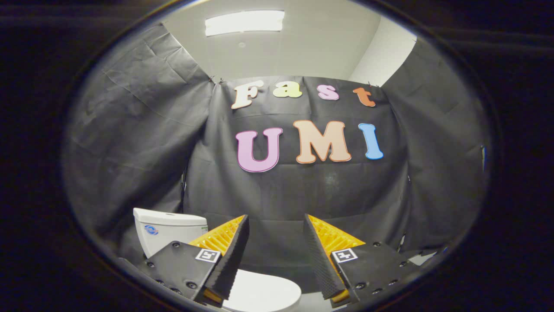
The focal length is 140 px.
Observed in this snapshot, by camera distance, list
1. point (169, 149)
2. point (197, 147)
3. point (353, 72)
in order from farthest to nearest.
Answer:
point (353, 72) → point (197, 147) → point (169, 149)

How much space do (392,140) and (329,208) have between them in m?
0.79

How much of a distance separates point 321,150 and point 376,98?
3.224ft

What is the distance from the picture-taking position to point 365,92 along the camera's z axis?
3.465 ft

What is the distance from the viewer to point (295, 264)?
23.06 inches

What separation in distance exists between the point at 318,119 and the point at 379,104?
757 millimetres

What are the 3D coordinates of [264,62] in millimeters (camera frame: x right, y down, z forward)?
(-283, -2042, 1937)

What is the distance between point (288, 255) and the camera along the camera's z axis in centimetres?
61.8

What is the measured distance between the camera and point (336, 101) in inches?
39.43

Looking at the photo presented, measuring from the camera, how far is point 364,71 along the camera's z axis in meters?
1.61

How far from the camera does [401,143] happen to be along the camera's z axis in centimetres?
84.0

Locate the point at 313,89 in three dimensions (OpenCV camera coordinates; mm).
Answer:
(285, -716, 1048)

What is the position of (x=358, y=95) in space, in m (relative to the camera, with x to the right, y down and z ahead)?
(0.720, -0.694, 1.027)

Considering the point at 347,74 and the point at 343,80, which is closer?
the point at 343,80

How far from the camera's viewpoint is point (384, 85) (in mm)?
1089

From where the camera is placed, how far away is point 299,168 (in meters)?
0.80

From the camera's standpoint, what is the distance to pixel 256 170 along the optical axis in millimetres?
814

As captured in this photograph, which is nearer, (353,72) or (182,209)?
(182,209)

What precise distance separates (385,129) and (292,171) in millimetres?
865

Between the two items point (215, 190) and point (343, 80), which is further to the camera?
point (343, 80)

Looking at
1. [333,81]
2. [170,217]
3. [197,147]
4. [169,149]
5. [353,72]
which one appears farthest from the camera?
[353,72]

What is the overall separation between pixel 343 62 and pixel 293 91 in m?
2.02

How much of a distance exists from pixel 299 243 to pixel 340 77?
3171mm
